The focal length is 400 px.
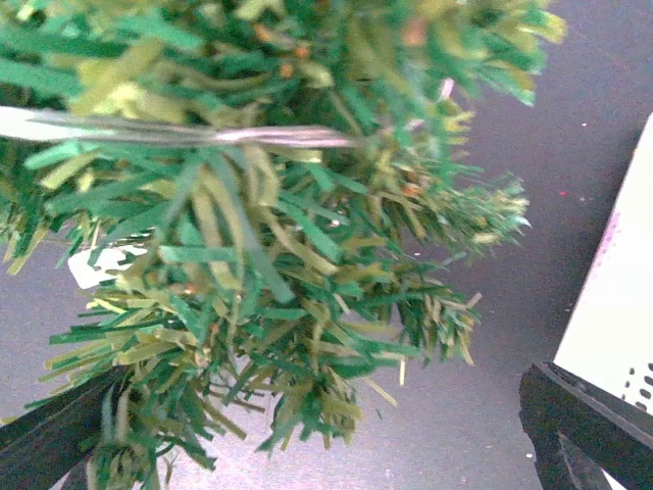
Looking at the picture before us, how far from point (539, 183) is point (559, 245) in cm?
5.0

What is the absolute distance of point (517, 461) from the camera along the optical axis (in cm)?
26.0

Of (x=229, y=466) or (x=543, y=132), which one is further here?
(x=543, y=132)

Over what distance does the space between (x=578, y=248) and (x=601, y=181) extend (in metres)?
0.06

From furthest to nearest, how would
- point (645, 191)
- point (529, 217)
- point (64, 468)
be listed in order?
1. point (529, 217)
2. point (645, 191)
3. point (64, 468)

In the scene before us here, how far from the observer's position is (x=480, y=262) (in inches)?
11.42

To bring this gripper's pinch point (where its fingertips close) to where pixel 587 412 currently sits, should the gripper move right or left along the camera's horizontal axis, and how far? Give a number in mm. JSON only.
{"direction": "right", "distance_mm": 45}

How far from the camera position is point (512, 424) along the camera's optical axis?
265 millimetres

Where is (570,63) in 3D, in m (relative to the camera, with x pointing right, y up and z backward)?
(0.210, 0.154, -0.334)

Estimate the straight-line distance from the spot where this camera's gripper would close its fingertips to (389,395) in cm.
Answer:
18.7

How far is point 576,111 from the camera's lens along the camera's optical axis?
12.73 inches

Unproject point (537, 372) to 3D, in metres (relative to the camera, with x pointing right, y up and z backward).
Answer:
(0.048, -0.028, -0.089)

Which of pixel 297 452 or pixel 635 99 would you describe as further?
pixel 635 99

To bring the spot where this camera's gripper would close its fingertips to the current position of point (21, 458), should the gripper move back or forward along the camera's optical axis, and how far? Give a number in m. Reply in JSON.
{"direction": "back", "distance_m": 0.037}

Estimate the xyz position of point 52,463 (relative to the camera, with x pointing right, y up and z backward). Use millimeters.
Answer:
(-44, -36, -65)

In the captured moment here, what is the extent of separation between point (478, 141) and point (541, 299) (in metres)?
0.13

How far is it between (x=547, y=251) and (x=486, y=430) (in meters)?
0.14

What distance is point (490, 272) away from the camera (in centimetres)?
28.9

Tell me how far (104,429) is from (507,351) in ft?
0.87

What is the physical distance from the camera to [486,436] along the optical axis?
10.34 inches

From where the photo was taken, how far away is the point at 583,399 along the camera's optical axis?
0.237 feet

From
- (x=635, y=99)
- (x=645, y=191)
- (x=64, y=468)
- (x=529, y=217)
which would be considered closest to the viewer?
(x=64, y=468)

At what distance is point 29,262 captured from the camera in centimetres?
27.3

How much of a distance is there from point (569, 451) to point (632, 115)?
1.158ft

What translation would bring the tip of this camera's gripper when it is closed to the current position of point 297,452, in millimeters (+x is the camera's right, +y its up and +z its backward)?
(-19, -99, -159)

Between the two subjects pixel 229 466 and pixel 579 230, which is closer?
pixel 229 466

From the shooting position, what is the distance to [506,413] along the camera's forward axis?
0.874 feet
